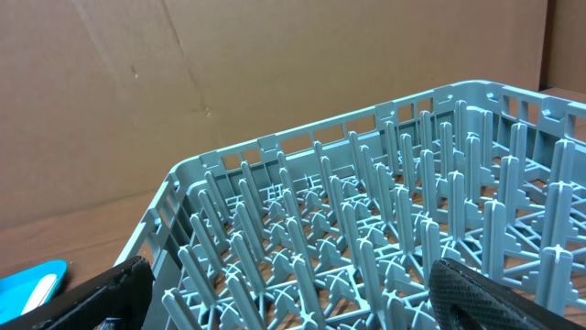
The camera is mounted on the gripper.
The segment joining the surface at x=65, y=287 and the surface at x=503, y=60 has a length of 0.833 metres.
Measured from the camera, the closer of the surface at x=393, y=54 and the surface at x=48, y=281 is the surface at x=48, y=281.
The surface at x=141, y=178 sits 0.643 metres from the camera.
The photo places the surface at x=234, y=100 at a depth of 0.577 metres.
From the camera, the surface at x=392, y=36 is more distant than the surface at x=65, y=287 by 0.115 metres.
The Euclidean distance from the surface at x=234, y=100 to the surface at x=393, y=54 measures 0.311 metres.
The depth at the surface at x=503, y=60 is 0.562 metres.
